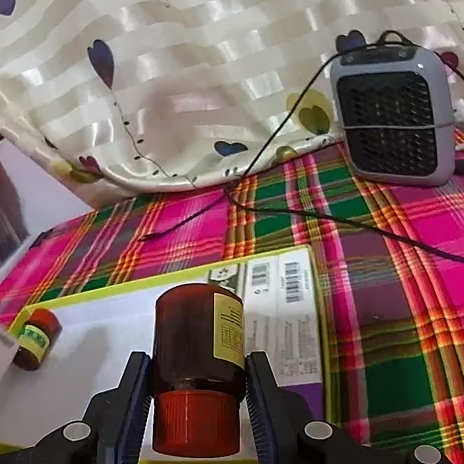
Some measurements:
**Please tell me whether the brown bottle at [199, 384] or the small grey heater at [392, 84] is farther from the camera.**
The small grey heater

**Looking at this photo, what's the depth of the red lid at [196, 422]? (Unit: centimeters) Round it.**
10 centimeters

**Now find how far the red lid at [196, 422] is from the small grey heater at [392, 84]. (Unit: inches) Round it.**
12 inches

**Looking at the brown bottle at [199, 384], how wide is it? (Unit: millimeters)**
29 millimeters

